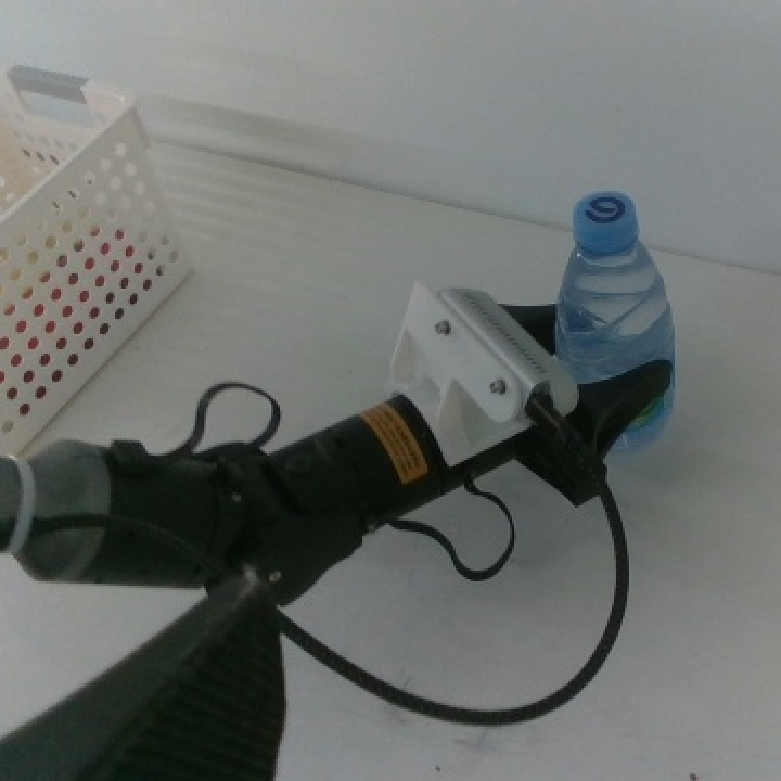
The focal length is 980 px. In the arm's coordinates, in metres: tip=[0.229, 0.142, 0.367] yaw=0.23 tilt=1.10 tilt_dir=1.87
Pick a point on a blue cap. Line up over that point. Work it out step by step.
Blue cap: pixel (604, 213)
Going straight down, the gripper lands: below the picture
Gap right in the picture ≈ 0.005 m
Gap up in the picture ≈ 0.313 m
Picture right, in the arm's axes = (cos(yaw), sin(yaw)) = (cos(0.23), sin(0.23)) = (0.974, 0.228)
Picture up, in the arm's axes = (-sin(yaw), cos(yaw)) = (-0.228, 0.974)
Move = gap right × picture right + gap up × picture up = 0.005 × (0.974, 0.228) + 0.313 × (-0.228, 0.974) = (-0.066, 0.306) m
Target = tip + move = (0.229, 0.142) + (-0.066, 0.306) = (0.163, 0.448) m
Distance to move = √((-0.066)² + 0.306²) = 0.313 m
Lined up to begin with (within 0.02 m)? 0.313 ≥ 0.02, so no
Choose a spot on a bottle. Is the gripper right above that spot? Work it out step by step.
Bottle: pixel (615, 324)
Going straight down, the gripper lands: below the picture
Gap right in the picture ≈ 0.008 m
Gap up in the picture ≈ 0.300 m
Picture right, in the arm's axes = (cos(yaw), sin(yaw)) = (cos(0.23), sin(0.23)) = (0.974, 0.228)
Picture up, in the arm's axes = (-sin(yaw), cos(yaw)) = (-0.228, 0.974)
Move = gap right × picture right + gap up × picture up = 0.008 × (0.974, 0.228) + 0.300 × (-0.228, 0.974) = (-0.061, 0.294) m
Target = tip + move = (0.229, 0.142) + (-0.061, 0.294) = (0.168, 0.436) m
Distance to move = √((-0.061)² + 0.294²) = 0.300 m
Lined up (within 0.02 m)? 0.300 ≥ 0.02, so no
